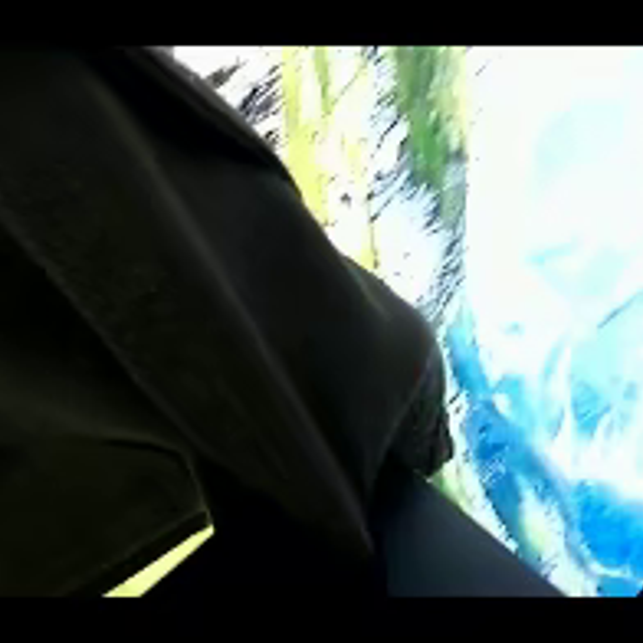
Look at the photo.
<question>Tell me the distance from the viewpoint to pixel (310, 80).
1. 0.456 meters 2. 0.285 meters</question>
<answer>1</answer>
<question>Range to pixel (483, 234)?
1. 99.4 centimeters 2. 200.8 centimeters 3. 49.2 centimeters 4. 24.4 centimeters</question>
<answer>3</answer>
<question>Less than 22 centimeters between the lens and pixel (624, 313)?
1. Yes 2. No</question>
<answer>2</answer>
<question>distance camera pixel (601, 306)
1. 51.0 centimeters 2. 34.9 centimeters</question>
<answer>1</answer>
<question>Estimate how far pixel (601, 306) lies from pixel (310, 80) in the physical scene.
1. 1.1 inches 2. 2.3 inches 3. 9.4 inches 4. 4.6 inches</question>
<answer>3</answer>
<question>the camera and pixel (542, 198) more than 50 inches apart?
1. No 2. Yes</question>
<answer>1</answer>
